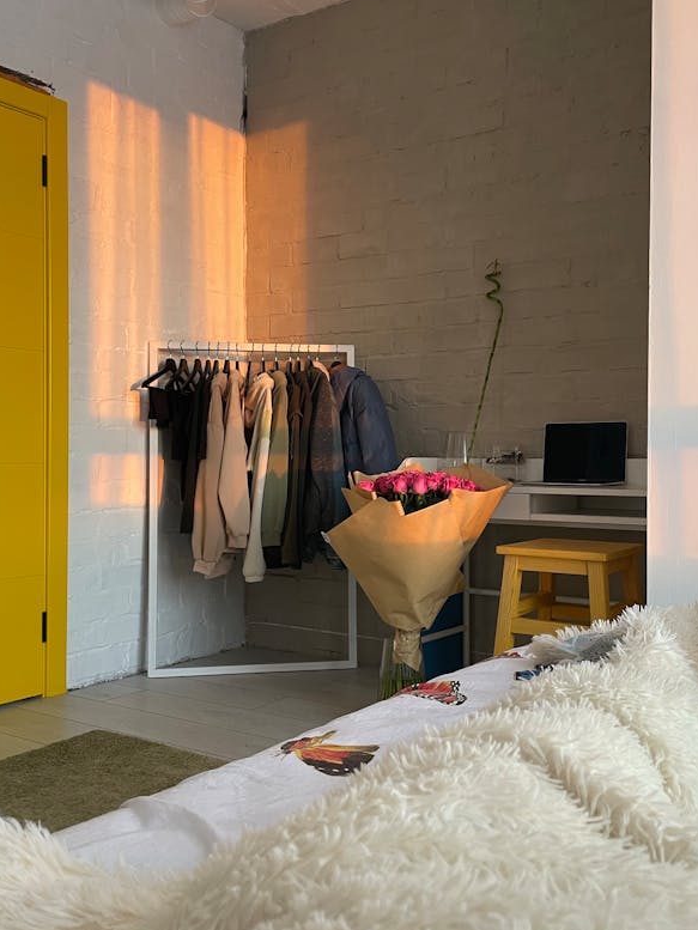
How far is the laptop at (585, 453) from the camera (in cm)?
363.1
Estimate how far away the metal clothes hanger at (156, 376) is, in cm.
410.9
